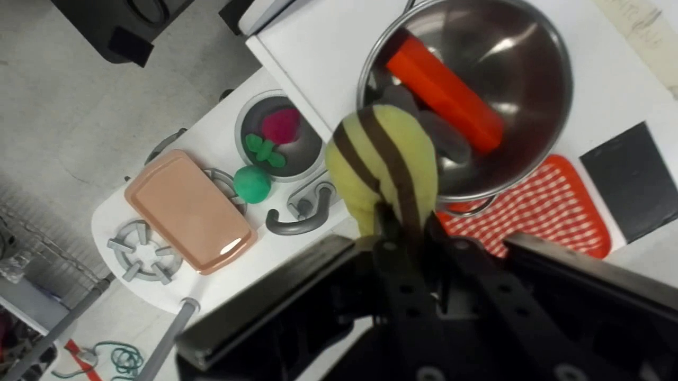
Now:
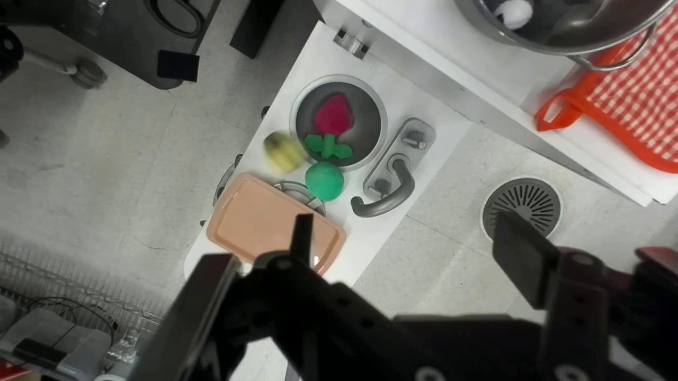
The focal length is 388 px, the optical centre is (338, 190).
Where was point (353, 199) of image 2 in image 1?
[270, 211]
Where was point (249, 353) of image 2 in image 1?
[141, 308]
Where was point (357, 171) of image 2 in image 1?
[286, 184]
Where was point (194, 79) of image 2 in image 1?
[142, 64]
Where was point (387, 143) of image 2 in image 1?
[321, 169]
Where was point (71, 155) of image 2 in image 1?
[19, 57]
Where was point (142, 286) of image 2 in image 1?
[52, 211]
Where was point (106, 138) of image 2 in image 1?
[63, 54]
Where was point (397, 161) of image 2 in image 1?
[324, 188]
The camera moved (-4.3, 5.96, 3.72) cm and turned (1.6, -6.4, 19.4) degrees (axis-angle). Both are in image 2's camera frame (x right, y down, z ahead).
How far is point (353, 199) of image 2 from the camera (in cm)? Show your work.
In image 1: (270, 211)
Lens distortion: small
Corrected for the turn = (270, 211) rotated by (-1.6, 6.4, -19.4) degrees = (326, 235)
Disparity in y = 235 − 199 = 36 px
Pixels from centre = 235 − 190 = 45 px
Depth = (focal length × move down − pixels from centre × move ahead) / disparity = (388 × 5.96 − 45 × 3.72) / 36 = (2312.48 − 167.4) / 36 = 2145.08 / 36 = 59.6 cm
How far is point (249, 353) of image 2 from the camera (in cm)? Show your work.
In image 1: (141, 308)
Lens distortion: small
Corrected for the turn = (141, 308) rotated by (-1.6, 6.4, -19.4) degrees = (240, 365)
Disparity in y = 365 − 353 = 12 px
Pixels from centre = 365 − 190 = 175 px
Depth = (focal length × move down − pixels from centre × move ahead) / disparity = (388 × 5.96 − 175 × 3.72) / 12 = (2312.48 − 651) / 12 = 1661.48 / 12 = 138.5 cm
